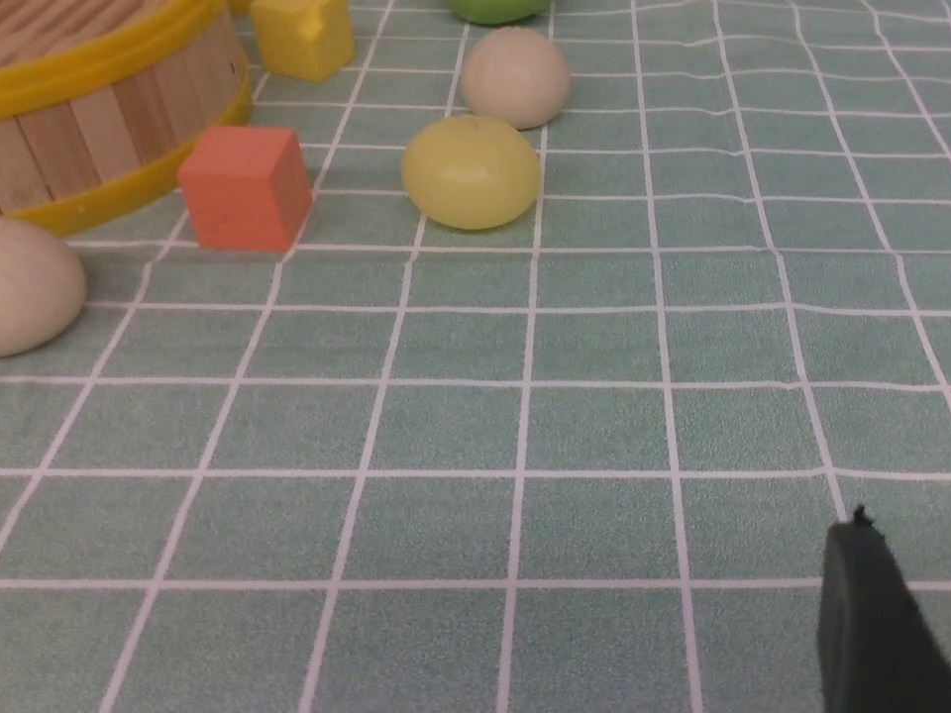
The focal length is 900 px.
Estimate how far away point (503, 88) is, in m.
0.41
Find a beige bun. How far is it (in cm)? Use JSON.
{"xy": [17, 273], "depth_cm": 29.8}
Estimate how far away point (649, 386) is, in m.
0.31
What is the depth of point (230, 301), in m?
0.34
